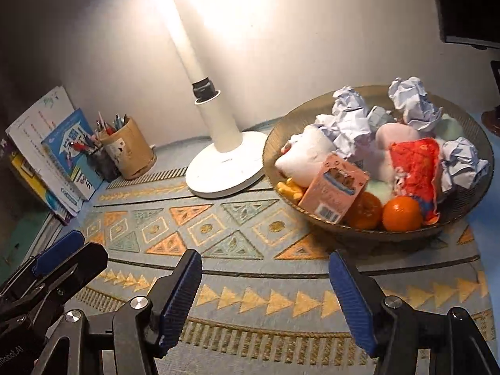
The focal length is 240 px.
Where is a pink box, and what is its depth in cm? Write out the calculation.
Pixel: (334, 190)
Endpoints: (318, 216), (351, 163)
Span in the image = sqrt((351 - 318)**2 + (216 - 163)**2) = 62 px
Physical span ~ 5.5 cm
Depth = focal length * physical span / span in the image = 240 * 5.5 / 62 = 21.3 cm
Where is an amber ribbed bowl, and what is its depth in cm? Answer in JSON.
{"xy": [463, 200], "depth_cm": 17.4}
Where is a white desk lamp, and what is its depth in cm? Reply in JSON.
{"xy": [228, 165], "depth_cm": 38.7}
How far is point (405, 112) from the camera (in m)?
0.224
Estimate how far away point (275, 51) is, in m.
0.355
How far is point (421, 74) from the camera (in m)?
0.315
